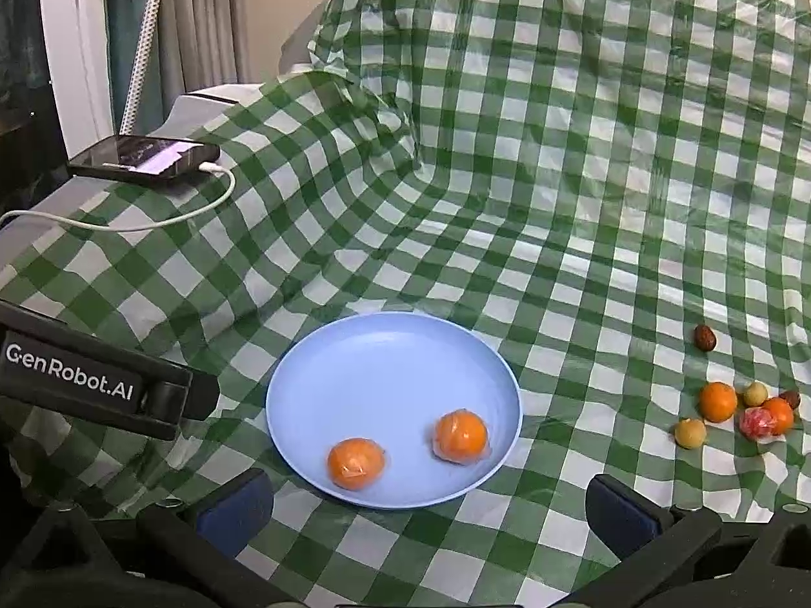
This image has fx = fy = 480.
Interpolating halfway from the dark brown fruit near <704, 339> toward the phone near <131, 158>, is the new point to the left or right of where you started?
Left.
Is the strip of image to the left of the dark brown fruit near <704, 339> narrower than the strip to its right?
No.
